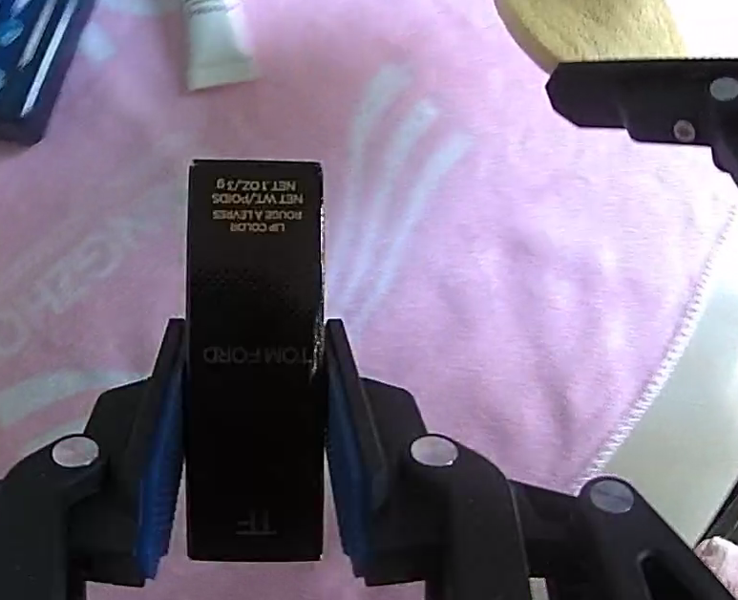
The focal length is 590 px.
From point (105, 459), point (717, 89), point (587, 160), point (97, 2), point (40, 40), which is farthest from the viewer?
point (587, 160)

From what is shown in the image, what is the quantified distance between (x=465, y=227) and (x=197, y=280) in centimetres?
10.2

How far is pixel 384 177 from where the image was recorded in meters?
0.18

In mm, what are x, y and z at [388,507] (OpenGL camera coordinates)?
(3, -29, -78)

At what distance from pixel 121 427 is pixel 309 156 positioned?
11.2 centimetres

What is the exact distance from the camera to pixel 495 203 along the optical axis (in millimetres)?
186

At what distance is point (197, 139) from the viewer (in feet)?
0.55

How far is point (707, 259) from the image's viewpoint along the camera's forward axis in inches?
8.12

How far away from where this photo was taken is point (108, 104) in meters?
0.16

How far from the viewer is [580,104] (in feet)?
0.43

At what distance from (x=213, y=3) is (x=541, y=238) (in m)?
0.13

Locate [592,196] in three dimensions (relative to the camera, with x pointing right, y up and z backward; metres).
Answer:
(0.080, 0.033, -0.196)

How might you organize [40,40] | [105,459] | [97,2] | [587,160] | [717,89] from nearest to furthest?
[105,459], [717,89], [40,40], [97,2], [587,160]

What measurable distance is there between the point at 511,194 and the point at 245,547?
0.443 ft

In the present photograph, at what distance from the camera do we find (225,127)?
169 millimetres

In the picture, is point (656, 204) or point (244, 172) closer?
point (244, 172)

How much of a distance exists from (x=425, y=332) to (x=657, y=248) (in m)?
0.10

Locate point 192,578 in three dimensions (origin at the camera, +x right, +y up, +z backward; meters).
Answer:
(-0.045, -0.080, -0.148)

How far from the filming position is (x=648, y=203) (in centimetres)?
20.2

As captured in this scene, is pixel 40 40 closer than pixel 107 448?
No

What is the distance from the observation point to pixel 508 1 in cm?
13.4

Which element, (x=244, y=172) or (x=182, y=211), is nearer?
(x=244, y=172)

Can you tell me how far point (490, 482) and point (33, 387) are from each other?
128mm
